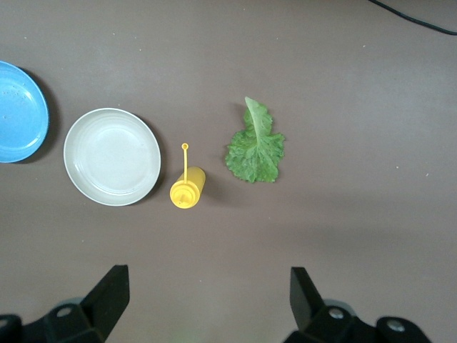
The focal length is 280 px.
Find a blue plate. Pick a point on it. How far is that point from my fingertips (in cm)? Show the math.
Where the fingertips would meet: pixel (212, 273), depth ≈ 16.4 cm
Blue plate: pixel (24, 114), depth ≈ 55.2 cm
Forward = object depth − fingertip depth = 55.2 − 16.4 = 38.8 cm
Right of the fingertips ≈ -40.4 cm
Down from the fingertips ≈ -17.7 cm
Straight-line distance = √(forward² + right² + down²) = √(38.8² + (-40.4)² + (-17.7)²) = 58.7 cm
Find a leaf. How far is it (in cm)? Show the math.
Pixel: (255, 150)
Edge pixels: (245, 180), (269, 114)
Apparent span = √((269 − 245)² + (180 − 114)²) = 70 px
Actual span ≈ 13.9 cm
Distance = focal length × actual span ÷ apparent span = 280 × 13.9 ÷ 70 = 55.6 cm
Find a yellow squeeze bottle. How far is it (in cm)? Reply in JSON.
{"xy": [186, 189], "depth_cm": 43.2}
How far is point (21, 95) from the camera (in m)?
0.545
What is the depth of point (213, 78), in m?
0.545
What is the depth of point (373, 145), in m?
0.559
